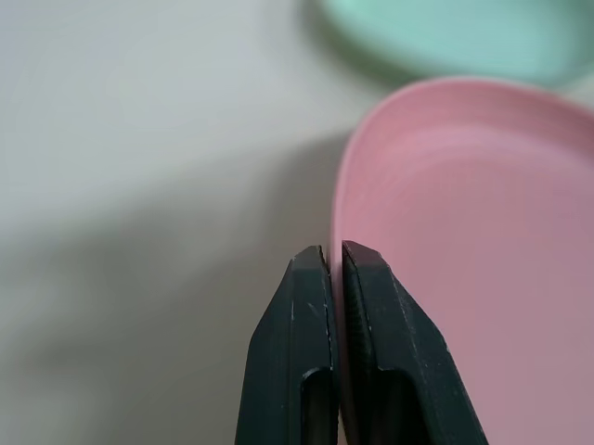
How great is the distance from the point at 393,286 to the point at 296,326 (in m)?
0.02

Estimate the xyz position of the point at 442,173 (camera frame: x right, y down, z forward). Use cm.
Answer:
(5.8, -2.0, 14.6)

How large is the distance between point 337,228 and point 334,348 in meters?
0.04

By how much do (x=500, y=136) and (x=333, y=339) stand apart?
13.7cm

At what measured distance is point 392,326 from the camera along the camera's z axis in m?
0.07

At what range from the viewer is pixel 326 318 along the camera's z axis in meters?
0.07

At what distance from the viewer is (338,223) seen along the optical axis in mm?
98

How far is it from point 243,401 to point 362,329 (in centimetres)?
2.4

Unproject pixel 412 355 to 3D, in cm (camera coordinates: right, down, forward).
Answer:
(2.0, 2.2, 6.2)

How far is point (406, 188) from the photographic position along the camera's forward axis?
0.452 feet

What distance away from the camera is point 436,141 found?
0.15m

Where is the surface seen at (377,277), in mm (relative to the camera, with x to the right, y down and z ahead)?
(16, 11, 75)

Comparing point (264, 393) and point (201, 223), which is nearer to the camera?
point (264, 393)

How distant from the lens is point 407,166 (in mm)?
141

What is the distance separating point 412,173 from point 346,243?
64 mm

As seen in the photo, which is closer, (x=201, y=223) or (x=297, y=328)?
(x=297, y=328)

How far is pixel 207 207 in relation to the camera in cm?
15.3

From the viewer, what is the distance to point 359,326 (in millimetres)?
68

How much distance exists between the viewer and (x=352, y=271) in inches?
3.06

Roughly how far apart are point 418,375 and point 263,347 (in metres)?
0.03
